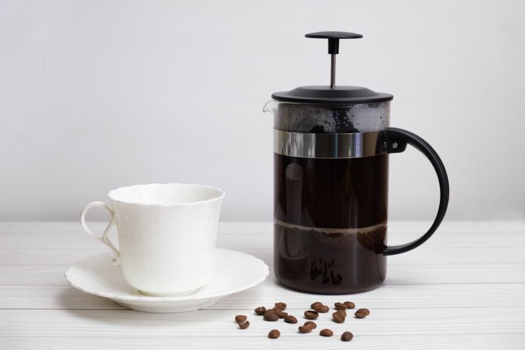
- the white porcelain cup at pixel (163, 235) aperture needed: 10.5 cm
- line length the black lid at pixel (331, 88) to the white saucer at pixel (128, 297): 23.4 cm
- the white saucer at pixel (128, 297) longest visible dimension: 16.1 cm
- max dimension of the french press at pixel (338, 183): 21.6 cm
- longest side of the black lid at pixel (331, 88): 9.8 cm
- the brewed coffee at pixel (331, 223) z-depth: 77.2 cm
